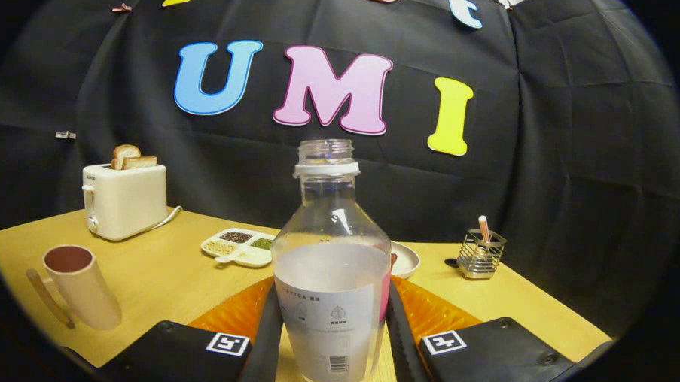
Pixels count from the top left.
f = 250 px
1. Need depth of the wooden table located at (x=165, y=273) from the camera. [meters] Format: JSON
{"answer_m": 0.309}
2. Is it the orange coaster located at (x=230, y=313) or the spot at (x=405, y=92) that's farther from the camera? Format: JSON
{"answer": "spot at (x=405, y=92)"}
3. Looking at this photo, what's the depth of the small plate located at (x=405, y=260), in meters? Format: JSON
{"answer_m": 0.493}
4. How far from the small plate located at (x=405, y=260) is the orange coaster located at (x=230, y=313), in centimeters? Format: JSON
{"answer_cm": 45.3}
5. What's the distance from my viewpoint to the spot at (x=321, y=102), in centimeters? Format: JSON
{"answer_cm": 68.5}
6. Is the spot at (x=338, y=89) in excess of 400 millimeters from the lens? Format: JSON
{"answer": true}
